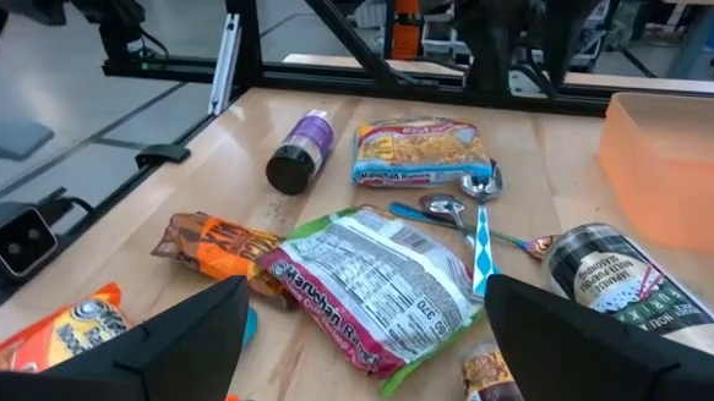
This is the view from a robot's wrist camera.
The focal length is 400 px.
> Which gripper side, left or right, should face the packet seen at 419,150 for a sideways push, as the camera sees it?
Right.
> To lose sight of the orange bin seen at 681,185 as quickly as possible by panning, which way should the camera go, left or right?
Left.
